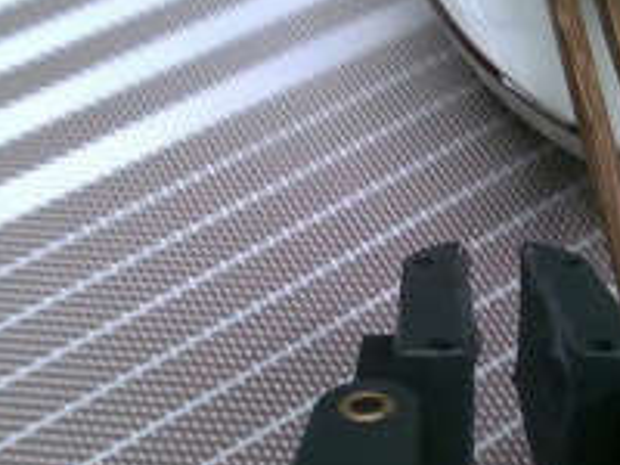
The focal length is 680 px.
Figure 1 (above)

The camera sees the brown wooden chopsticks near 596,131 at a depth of 10 cm.
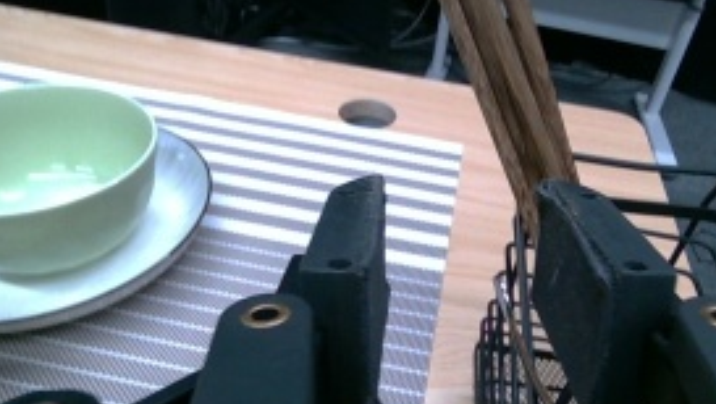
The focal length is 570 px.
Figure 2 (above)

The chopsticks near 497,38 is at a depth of 18 cm.
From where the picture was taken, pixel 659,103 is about 178 cm away.
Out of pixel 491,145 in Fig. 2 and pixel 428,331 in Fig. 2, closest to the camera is pixel 428,331 in Fig. 2.
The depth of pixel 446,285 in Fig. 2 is 34 cm.
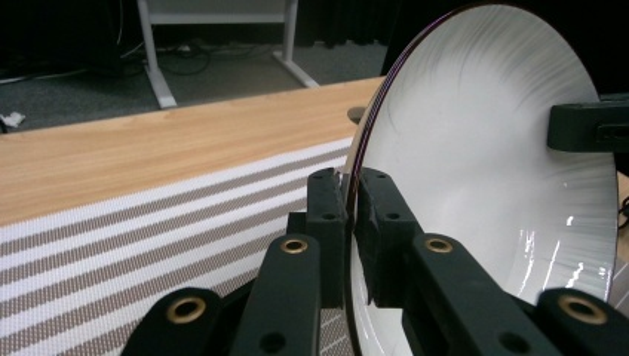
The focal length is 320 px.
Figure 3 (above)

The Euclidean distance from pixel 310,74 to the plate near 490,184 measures 187 cm.
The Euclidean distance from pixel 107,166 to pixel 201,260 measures 13 cm.
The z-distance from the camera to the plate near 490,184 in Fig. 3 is 17 cm.
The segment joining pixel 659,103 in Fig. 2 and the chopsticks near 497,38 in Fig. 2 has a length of 188 cm.
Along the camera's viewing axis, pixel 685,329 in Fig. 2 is 6 cm out.
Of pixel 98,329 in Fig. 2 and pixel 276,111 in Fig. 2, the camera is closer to pixel 98,329 in Fig. 2.
